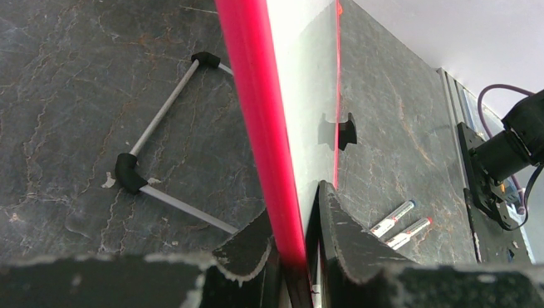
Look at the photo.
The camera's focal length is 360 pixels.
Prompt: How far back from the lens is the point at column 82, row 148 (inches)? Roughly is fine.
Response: 9 inches

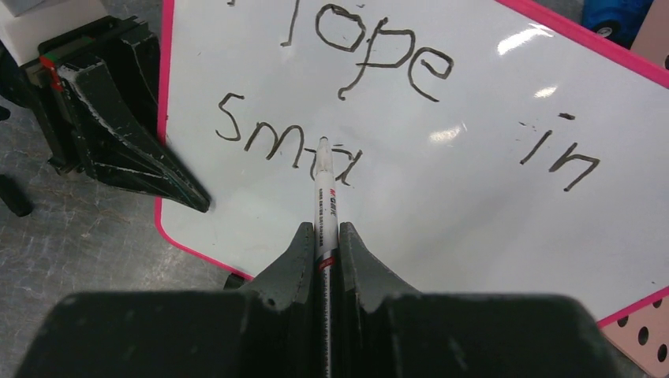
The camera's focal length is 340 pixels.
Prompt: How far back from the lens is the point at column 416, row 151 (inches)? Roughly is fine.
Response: 8 inches

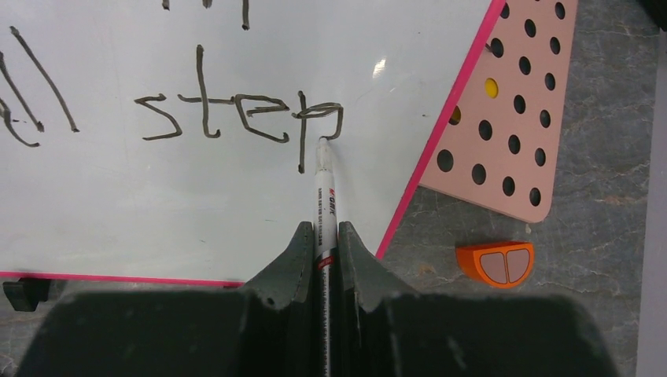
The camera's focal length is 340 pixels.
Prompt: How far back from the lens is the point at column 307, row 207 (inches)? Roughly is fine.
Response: 9 inches

